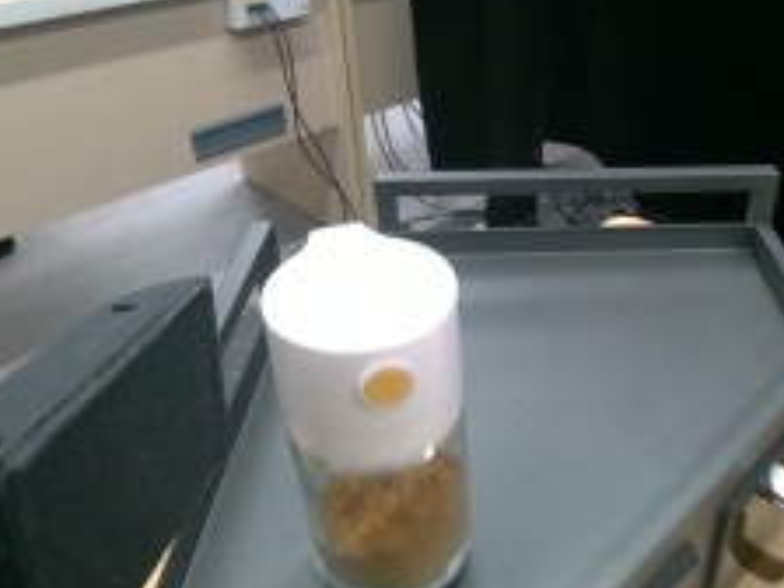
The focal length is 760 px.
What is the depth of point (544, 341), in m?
0.406
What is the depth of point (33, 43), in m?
1.257
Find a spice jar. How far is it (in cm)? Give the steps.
Pixel: (358, 302)
Endpoints: (287, 420), (459, 411)
Size in the image = √((459 − 287)² + (420 − 411)²) = 172 px
True size ≈ 5.4 cm
Depth = focal length × true size / size in the image = 760 × 5.4 / 172 = 23.9 cm
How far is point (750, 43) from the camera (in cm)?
104.5
